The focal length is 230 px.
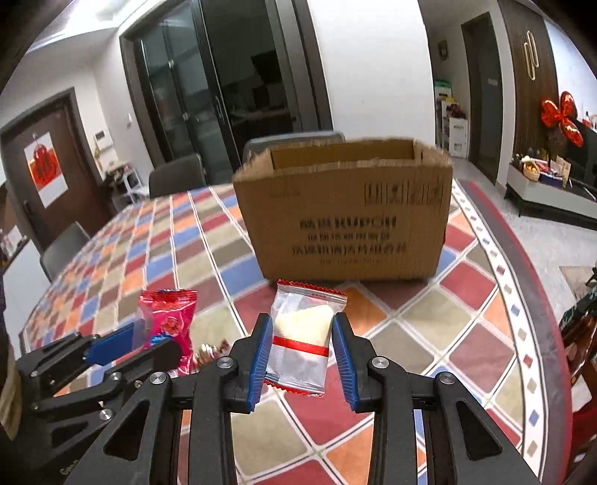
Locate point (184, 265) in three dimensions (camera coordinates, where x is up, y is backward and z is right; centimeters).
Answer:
(-1.6, -39.7, -22.5)

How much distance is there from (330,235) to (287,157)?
16.9 centimetres

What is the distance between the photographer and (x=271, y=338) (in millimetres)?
105

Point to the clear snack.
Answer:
(302,343)

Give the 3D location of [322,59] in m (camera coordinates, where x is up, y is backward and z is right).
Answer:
(1.054, -0.885, 0.110)

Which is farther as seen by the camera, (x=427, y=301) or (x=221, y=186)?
(x=221, y=186)

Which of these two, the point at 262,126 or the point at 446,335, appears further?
the point at 262,126

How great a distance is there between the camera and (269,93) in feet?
4.94

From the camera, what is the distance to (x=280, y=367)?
0.11m

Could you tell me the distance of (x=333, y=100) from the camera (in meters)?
1.04

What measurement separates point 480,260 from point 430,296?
118 mm

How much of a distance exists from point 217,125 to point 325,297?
68.62 inches

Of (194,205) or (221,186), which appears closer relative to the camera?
(194,205)

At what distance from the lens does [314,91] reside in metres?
1.04

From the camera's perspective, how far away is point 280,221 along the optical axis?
248 millimetres

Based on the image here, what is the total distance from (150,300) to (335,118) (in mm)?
1310

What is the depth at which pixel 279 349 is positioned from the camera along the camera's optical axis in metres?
0.11

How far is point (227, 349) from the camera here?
9.37 inches
